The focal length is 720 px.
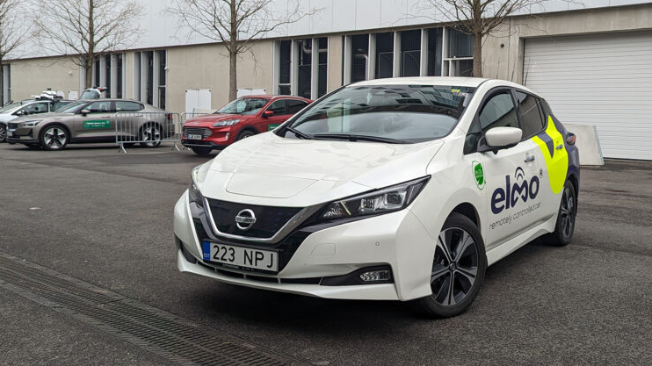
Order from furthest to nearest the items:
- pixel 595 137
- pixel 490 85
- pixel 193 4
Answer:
pixel 193 4 → pixel 595 137 → pixel 490 85

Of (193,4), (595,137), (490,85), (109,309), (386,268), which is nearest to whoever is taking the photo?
(386,268)

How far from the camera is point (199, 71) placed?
32581 mm

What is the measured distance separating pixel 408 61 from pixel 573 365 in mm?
21573

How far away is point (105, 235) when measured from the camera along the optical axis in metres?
7.42

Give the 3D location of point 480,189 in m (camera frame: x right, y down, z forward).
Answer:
(1.04, 0.04, 4.84)

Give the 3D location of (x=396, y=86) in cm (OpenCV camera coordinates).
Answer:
(57, -78, 580)

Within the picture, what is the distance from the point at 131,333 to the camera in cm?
430

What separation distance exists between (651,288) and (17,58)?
46.7 metres

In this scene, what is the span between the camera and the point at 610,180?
1407 centimetres

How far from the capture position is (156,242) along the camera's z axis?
23.2ft

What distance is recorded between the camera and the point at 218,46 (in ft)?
103

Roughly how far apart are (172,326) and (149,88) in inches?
1308

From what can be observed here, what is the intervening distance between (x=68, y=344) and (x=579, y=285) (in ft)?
12.1

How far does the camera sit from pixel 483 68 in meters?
22.6

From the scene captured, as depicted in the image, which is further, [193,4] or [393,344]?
[193,4]

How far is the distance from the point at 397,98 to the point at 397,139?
0.71 meters

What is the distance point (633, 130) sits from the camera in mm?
19735

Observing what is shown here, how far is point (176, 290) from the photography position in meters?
5.34

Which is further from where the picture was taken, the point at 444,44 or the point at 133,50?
the point at 133,50

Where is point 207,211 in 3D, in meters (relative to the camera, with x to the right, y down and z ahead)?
(-0.71, 0.17, 4.38)

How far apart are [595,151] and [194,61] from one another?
2012cm
